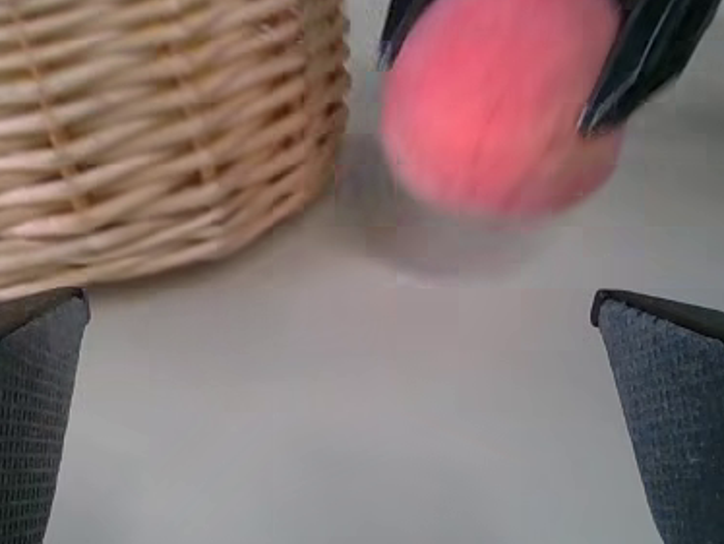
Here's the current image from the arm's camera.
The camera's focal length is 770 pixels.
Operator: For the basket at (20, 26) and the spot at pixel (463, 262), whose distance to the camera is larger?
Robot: The spot at pixel (463, 262)
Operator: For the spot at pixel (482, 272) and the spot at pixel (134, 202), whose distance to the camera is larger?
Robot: The spot at pixel (482, 272)
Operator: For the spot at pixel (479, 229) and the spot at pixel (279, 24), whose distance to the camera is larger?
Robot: The spot at pixel (479, 229)
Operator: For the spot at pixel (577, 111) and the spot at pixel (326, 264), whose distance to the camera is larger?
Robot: The spot at pixel (326, 264)
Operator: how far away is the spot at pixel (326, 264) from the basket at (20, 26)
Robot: About 114 mm
